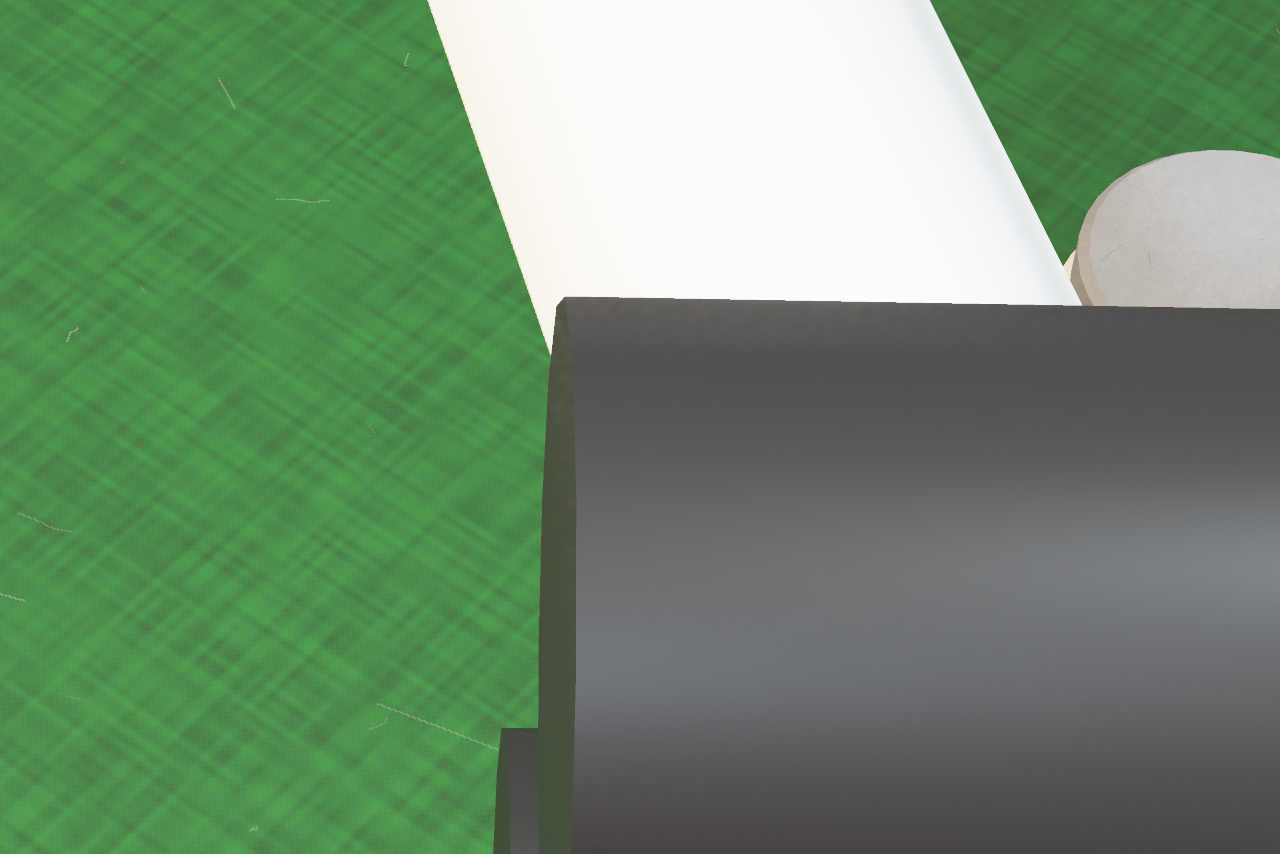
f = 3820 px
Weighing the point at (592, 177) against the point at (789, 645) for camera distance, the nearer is the point at (789, 645).
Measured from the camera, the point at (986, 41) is 97.0 centimetres away.
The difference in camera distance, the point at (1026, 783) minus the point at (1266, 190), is -33.9 centimetres.
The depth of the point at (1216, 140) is 95.2 centimetres.
